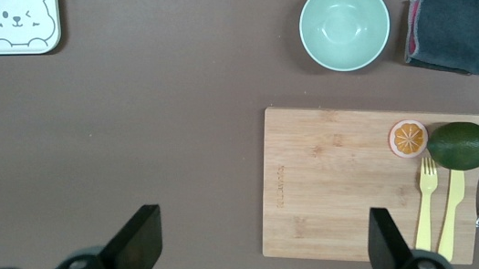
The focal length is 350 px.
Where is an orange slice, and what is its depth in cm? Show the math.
Location: (408, 138)
Opposite edges: (408, 119), (408, 157)
Size in the image = 157 - 119 = 38 px
True size ≈ 5.6 cm
Depth = focal length × true size / size in the image = 350 × 5.6 / 38 = 51.6 cm
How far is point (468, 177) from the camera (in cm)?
52.9
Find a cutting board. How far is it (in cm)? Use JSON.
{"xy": [332, 168], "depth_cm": 53.4}
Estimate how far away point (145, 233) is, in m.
0.13
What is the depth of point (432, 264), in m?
0.10
